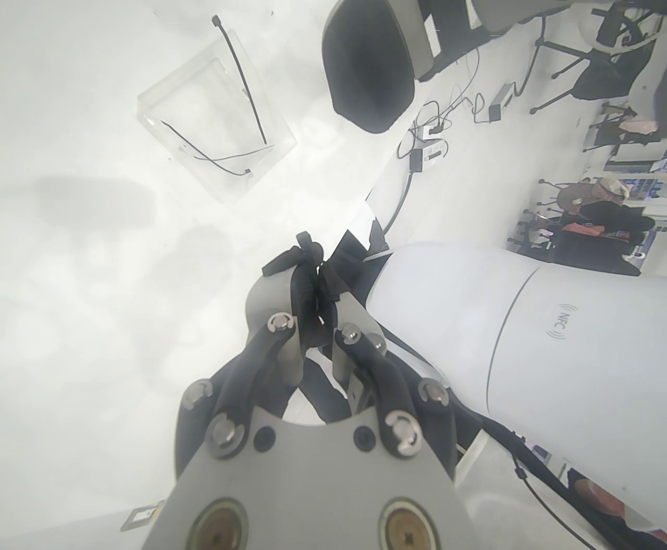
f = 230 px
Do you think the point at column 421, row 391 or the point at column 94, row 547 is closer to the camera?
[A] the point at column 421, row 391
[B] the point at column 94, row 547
[A]
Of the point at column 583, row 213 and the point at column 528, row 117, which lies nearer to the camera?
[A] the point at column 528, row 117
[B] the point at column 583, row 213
[A]
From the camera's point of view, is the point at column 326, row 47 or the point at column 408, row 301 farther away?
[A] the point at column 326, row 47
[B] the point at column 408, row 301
[B]
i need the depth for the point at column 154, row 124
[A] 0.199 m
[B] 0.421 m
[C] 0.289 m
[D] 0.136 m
[A]
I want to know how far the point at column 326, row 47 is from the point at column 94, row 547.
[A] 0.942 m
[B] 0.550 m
[B]
